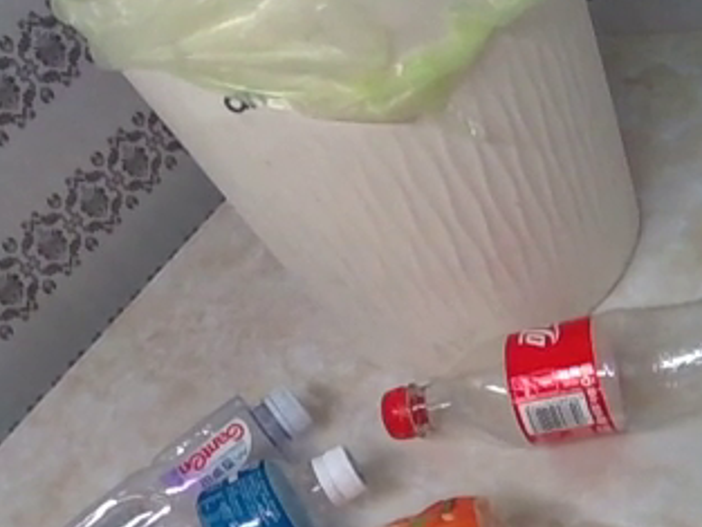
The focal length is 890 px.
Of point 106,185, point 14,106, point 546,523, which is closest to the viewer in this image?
point 546,523

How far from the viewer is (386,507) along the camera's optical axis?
50.2cm

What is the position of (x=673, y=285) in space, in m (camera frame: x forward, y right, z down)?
(0.530, 0.189, 0.014)

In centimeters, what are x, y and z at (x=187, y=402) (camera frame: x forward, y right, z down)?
(66.7, -12.6, 10.7)

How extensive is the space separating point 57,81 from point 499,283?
51.0 centimetres

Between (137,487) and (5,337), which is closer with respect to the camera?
(137,487)

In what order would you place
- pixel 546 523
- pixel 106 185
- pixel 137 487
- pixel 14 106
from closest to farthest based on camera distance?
1. pixel 546 523
2. pixel 137 487
3. pixel 14 106
4. pixel 106 185

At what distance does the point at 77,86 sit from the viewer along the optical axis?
2.728 feet

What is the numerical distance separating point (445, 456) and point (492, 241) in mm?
130

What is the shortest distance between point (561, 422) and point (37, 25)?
600 millimetres

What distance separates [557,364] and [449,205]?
0.097 meters

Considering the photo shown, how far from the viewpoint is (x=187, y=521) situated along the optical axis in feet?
1.604

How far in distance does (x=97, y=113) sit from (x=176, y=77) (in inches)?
17.99

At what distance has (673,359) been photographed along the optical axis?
1.445 feet

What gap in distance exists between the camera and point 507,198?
18.36 inches

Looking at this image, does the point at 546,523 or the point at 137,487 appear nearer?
the point at 546,523

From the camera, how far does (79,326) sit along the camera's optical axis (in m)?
0.861

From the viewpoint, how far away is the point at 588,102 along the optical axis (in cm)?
49.3

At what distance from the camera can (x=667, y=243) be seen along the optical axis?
557 mm

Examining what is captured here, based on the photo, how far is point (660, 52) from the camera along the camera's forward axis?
0.710 metres

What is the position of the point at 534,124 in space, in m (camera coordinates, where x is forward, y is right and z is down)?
(0.458, 0.092, -0.069)

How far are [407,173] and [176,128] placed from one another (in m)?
0.129

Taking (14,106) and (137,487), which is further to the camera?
(14,106)
